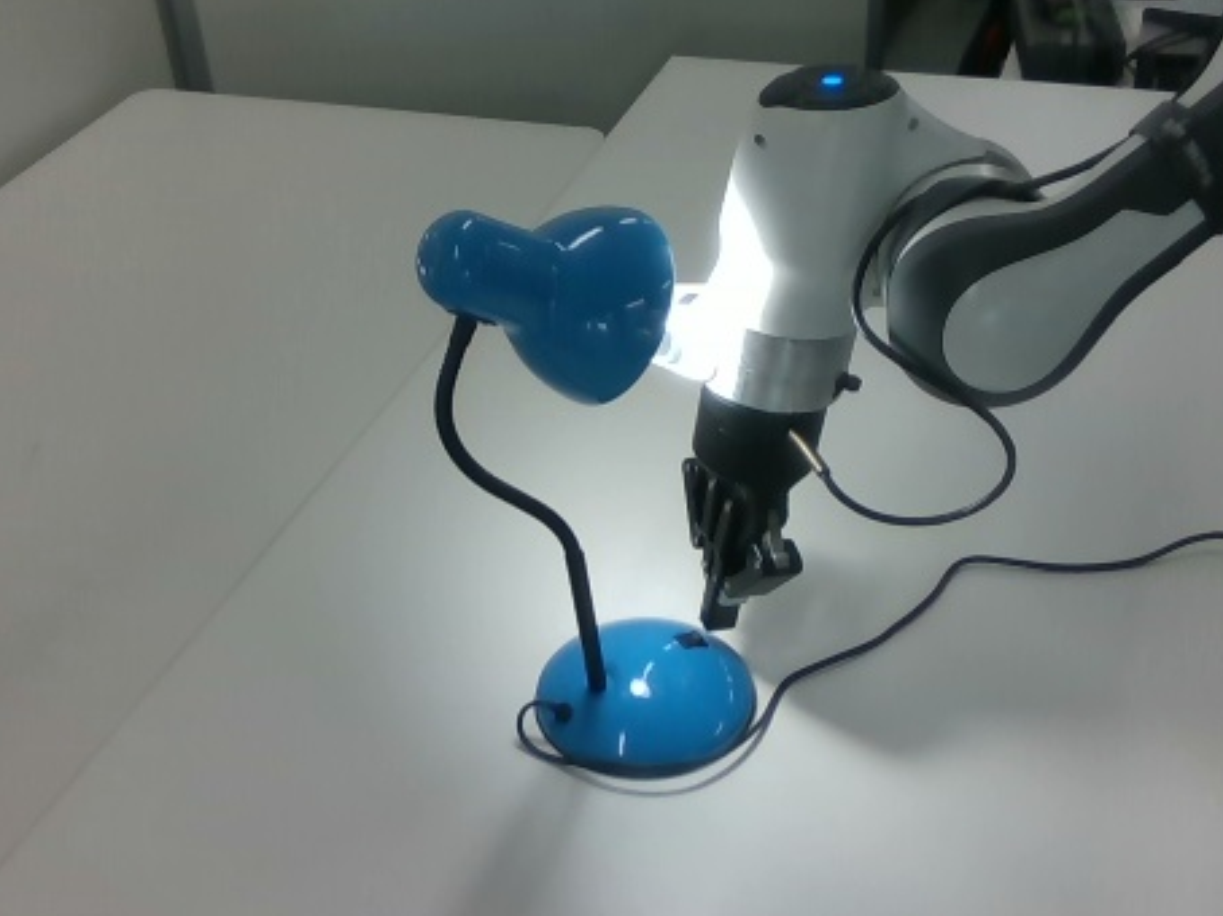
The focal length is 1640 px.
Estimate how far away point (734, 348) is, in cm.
90.1
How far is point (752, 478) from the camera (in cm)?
94.4
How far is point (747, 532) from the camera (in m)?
0.969
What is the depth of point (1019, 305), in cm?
78.2
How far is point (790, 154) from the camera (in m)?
0.835
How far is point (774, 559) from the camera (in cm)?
95.6
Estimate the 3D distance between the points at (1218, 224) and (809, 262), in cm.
20.0
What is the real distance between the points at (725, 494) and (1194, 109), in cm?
34.9
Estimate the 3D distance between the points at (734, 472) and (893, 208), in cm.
17.5
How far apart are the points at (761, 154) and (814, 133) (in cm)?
3.2
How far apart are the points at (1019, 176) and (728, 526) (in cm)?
26.2
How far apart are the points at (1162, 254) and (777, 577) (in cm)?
28.9
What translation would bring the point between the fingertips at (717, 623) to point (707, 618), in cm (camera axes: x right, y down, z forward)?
-0.8, -0.4, -1.4
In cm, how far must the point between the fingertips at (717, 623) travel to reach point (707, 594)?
2.8
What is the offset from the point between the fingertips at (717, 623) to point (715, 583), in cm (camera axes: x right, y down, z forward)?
-0.5, -2.8, -3.5
